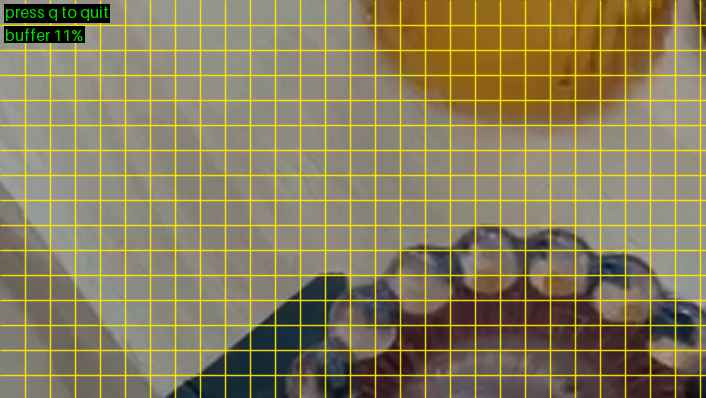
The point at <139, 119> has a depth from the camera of 17.0 cm.
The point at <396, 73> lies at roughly 17.2 cm from the camera.
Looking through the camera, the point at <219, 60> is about 17.3 cm away.
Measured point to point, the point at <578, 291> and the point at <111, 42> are 13.1 cm apart.
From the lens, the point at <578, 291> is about 7.1 cm away.
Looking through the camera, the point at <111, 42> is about 17.5 cm away.
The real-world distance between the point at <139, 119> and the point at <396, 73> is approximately 5.2 cm.
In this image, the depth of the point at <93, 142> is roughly 16.8 cm.
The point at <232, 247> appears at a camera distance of 16.1 cm.
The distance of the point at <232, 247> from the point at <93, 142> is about 3.6 cm.
